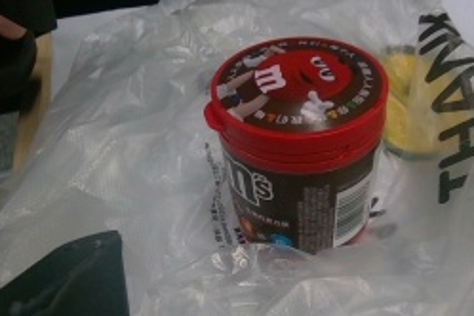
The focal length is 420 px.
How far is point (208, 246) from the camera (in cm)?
19.1
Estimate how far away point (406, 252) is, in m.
0.177
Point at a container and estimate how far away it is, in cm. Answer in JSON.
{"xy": [297, 90], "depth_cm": 13.9}
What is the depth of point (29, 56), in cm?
28.3
